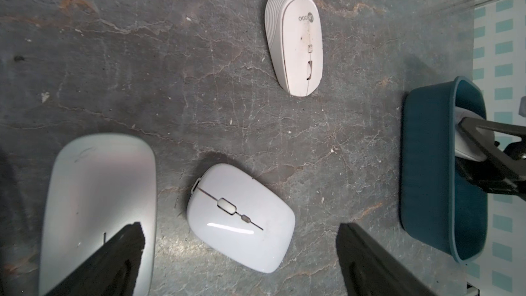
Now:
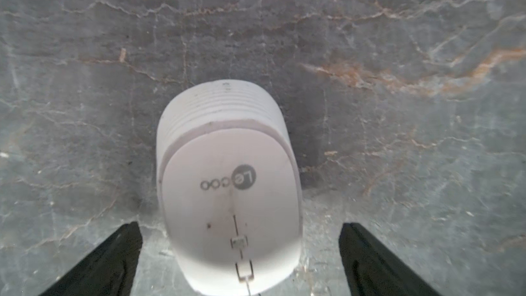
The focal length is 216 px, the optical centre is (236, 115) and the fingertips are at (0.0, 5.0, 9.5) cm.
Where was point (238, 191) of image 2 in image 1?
[309, 22]
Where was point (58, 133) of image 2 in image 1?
[215, 10]
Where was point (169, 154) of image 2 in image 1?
[286, 3]
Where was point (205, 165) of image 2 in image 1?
[299, 9]
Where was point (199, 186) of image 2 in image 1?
[298, 18]
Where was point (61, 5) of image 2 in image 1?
out of view
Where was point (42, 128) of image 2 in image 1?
[208, 6]
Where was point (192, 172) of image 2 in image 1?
[296, 12]
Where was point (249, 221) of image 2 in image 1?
[313, 38]
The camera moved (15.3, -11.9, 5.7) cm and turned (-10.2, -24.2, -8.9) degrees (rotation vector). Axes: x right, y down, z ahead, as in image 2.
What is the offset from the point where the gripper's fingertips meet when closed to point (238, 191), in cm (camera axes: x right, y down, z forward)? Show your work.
Same point in image 1: (309, 22)
Lens distortion: small
Without the rotation = (309, 22) rotated by (10.2, 24.2, 8.9) degrees = (483, -43)
Disparity in x = 483 - 238 = 245 px
Pixels from centre = 483 - 236 = 247 px
Depth = (focal length × move right - pixels from centre × move ahead) / disparity = (216 × 15.3 - 247 × 5.7) / 245 = (3304.8 - 1407.9) / 245 = 1896.9 / 245 = 7.7 cm
Right of the camera = (x - centre x) × depth / focal length = (238 - 236) × 7.7 / 216 = 0.1 cm
Down from the camera = (y - centre y) × depth / focal length = (191 - 115) × 7.7 / 216 = 2.7 cm
Offset = (right, down, depth) - fingertips = (0.1, 2.7, 7.7) - (0.0, 5.0, 9.5) = (0.1, -2.3, -1.8) cm
Would the fingertips close on that exact spot? no
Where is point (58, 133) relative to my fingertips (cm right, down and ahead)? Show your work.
Same point in image 1: (215, 10)
Lens distortion: small
Without the rotation = (215, 10) rotated by (10.2, 24.2, 8.9) degrees = (336, -48)
Disparity in x = 336 - 58 = 278 px
Pixels from centre = 336 - 236 = 100 px
Depth = (focal length × move right - pixels from centre × move ahead) / disparity = (216 × 15.3 - 100 × 5.7) / 278 = (3304.8 - 570) / 278 = 2734.8 / 278 = 9.8 cm
Right of the camera = (x - centre x) × depth / focal length = (58 - 236) × 9.8 / 216 = -8.1 cm
Down from the camera = (y - centre y) × depth / focal length = (133 - 115) × 9.8 / 216 = 0.8 cm
Offset = (right, down, depth) - fingertips = (-8.1, 0.8, 9.8) - (0.0, 5.0, 9.5) = (-8.1, -4.2, 0.3) cm
Would the fingertips close on that exact spot? no
